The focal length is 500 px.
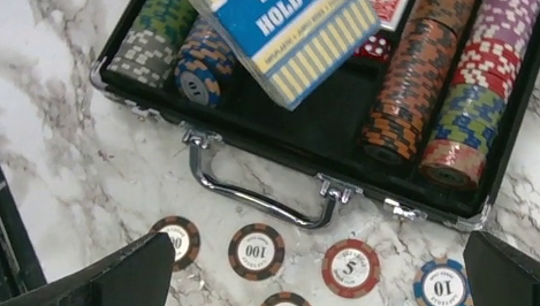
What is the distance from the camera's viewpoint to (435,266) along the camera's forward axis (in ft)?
1.05

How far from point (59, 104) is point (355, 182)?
0.25m

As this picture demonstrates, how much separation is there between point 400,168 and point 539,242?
0.11 metres

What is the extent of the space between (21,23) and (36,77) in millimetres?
56

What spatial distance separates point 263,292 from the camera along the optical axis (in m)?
0.34

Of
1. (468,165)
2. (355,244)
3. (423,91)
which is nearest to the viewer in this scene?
(468,165)

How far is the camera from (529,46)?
1.073 ft

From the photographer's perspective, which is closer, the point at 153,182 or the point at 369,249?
the point at 369,249

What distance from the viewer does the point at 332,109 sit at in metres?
0.36

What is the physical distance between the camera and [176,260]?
36.1 cm

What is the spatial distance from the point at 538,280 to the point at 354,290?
24.5cm

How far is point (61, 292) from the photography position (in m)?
0.10

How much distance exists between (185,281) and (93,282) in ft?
0.85

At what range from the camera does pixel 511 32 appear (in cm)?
31.5

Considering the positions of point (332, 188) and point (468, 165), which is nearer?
point (468, 165)

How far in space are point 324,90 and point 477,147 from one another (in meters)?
0.12

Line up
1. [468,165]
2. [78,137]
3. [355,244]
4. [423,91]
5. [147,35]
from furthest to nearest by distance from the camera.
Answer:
[78,137] > [147,35] > [355,244] > [423,91] > [468,165]

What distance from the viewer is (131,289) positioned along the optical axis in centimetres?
12.4

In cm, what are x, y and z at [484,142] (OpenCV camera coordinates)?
(13.5, -0.7, 30.0)

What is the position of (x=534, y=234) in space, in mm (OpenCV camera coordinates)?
(180, 55, 316)

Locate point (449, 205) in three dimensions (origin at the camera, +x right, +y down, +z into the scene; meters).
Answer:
(0.112, 0.033, 0.299)

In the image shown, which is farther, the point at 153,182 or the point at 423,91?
the point at 153,182

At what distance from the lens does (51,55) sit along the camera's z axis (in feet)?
1.45
